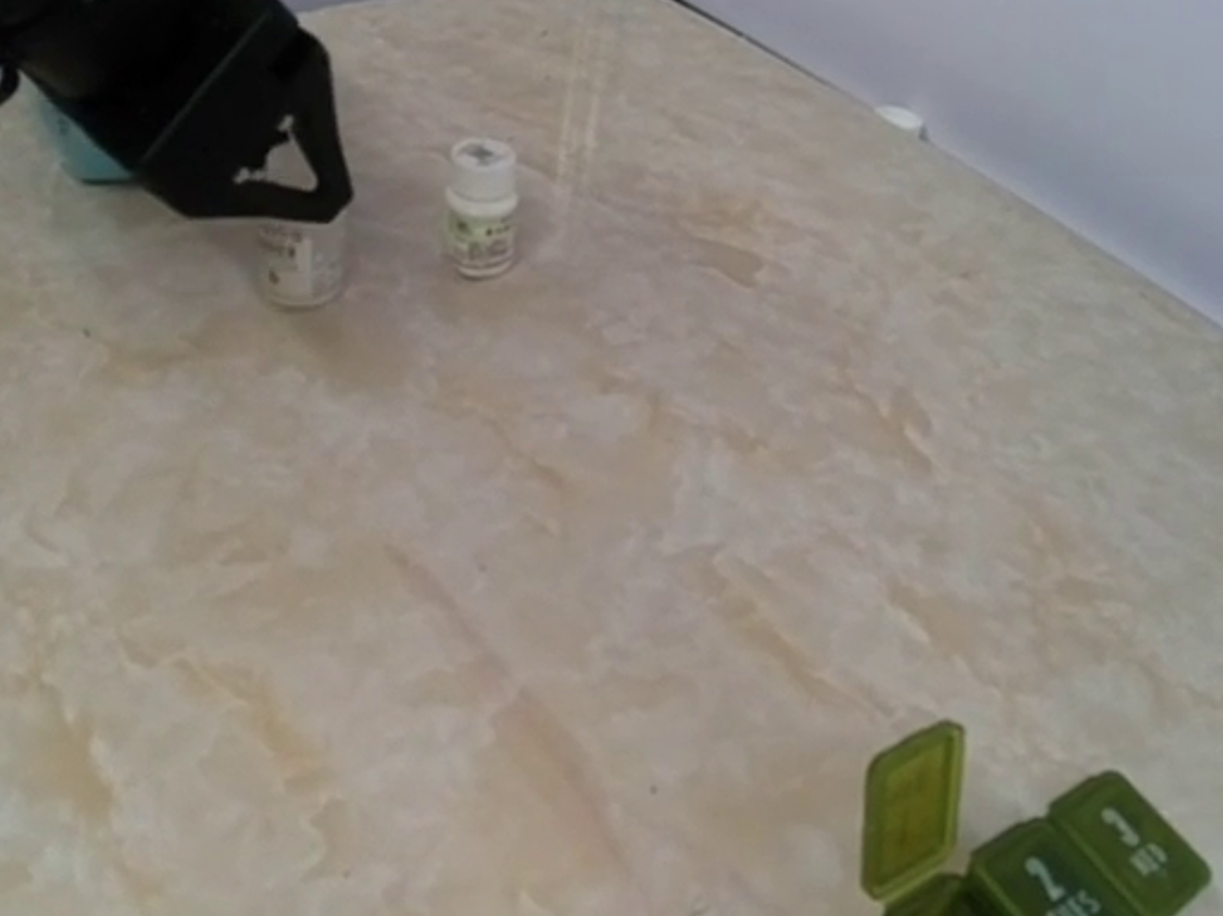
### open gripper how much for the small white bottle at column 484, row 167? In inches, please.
1

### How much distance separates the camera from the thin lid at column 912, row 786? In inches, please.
10

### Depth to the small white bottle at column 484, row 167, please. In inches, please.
18

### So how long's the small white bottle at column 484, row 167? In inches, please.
2

